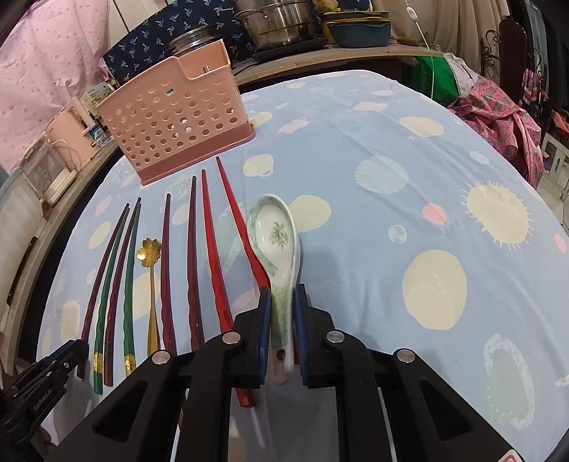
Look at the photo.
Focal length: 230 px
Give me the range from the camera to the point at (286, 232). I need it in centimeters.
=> 14.8 cm
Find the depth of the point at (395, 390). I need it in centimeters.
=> 5.0 cm
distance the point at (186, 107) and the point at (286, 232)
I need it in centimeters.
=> 20.8 cm
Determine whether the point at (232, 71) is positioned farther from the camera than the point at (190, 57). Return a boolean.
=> true
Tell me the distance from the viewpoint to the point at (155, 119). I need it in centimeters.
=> 22.9 cm
